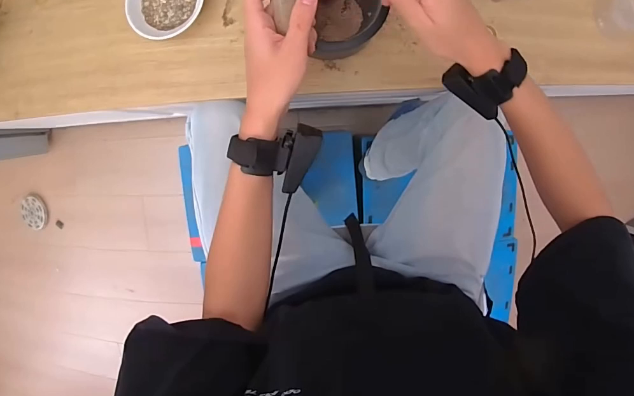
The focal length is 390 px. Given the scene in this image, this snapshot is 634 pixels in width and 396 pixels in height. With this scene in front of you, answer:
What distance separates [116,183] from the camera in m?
1.308

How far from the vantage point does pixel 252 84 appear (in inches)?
13.69

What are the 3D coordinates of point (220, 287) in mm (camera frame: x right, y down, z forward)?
(-96, 93, 383)

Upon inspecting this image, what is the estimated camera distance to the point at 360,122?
1.341m

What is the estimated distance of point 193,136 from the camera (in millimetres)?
600

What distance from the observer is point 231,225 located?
37.8 cm

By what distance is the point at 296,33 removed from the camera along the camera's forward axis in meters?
0.326

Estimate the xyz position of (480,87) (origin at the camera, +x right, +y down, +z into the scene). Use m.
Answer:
(0.167, -0.107, 0.364)

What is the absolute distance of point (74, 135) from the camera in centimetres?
124.6

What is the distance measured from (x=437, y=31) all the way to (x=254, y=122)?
0.185 metres

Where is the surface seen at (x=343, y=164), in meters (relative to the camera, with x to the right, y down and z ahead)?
(0.074, -0.094, 1.089)

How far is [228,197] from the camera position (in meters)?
0.375

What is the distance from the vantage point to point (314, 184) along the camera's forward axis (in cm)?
108.3
